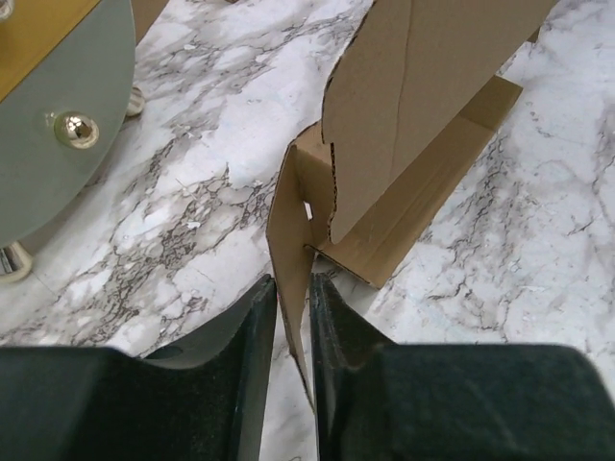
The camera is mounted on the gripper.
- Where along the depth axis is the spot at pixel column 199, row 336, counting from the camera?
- 85 millimeters
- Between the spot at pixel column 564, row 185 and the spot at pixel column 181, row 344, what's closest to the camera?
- The spot at pixel column 181, row 344
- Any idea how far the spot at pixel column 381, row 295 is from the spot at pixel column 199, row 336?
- 166 millimeters
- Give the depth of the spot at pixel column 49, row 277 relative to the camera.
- 241 millimeters
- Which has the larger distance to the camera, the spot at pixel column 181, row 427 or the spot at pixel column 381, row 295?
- The spot at pixel column 381, row 295
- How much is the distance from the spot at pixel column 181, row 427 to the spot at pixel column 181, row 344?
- 28 millimeters
